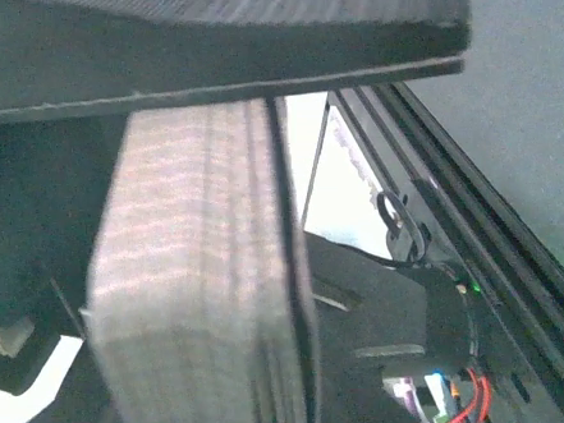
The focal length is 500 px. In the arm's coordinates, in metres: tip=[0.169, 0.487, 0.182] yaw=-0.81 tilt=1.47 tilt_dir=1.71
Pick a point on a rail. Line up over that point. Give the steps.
Rail: pixel (471, 246)
Spot straight below the gripper: (224, 318)
Error right in the picture ≈ -0.195 m (as if seen from straight overhead; perspective puts the point's pixel right of the landing spot)
Error up in the picture ≈ 0.006 m
Picture right, in the arm's axes = (cos(yaw), sin(yaw)) = (cos(-0.81), sin(-0.81)) = (0.689, -0.724)
Picture up, in the arm's axes = (-sin(yaw), cos(yaw)) = (0.724, 0.689)
Move = error right · picture right + error up · picture up = -0.195 · (0.689, -0.724) + 0.006 · (0.724, 0.689) = (-0.130, 0.145) m
Goal = tip + move = (0.169, 0.487) + (-0.130, 0.145) = (0.039, 0.632) m
Distance to move = √((-0.130)² + 0.145²) = 0.195 m
Lined up already (within 0.02 m)? 0.195 ≥ 0.02, so no
